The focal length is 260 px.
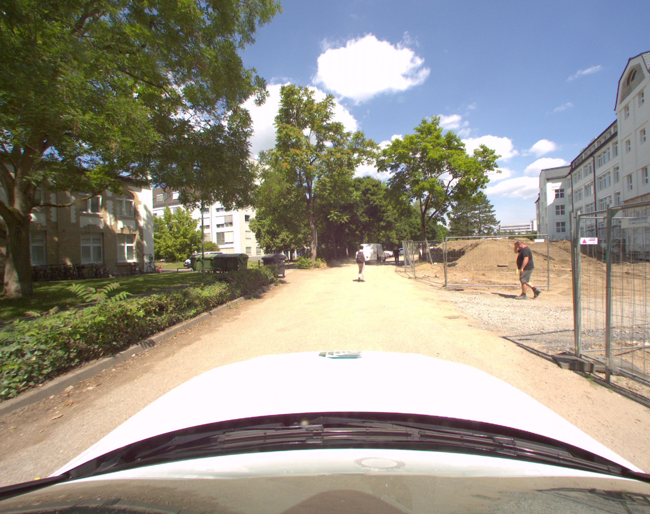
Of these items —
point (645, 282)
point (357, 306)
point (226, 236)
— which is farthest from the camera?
point (226, 236)

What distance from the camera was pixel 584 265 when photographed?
15.4m

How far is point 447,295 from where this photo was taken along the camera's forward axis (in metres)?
8.86

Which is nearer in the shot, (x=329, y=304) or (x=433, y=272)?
(x=329, y=304)

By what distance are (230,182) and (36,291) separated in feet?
24.9

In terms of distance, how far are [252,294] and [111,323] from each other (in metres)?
5.35

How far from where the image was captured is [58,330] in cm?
339

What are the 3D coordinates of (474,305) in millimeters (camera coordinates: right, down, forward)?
(4152, 1323, 7131)

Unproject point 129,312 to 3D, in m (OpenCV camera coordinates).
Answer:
(-2.91, 0.82, 4.12)

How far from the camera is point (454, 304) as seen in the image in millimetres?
7382

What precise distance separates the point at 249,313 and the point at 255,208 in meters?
6.71

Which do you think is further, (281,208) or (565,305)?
(281,208)

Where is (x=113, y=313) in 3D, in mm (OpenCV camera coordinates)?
(-3046, 811, 3999)

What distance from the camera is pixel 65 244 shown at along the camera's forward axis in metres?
18.8

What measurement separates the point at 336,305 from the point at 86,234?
2199 cm

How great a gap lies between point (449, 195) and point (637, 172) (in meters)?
23.4

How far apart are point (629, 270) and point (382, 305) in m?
13.9

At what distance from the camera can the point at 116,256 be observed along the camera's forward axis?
839 inches

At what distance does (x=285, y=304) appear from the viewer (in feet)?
26.0

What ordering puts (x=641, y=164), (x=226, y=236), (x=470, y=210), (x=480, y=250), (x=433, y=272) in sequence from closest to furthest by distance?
1. (x=433, y=272)
2. (x=480, y=250)
3. (x=641, y=164)
4. (x=226, y=236)
5. (x=470, y=210)

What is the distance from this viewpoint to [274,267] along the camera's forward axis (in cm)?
1263

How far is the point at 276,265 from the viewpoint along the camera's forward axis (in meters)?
13.0

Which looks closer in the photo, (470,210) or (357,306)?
(357,306)
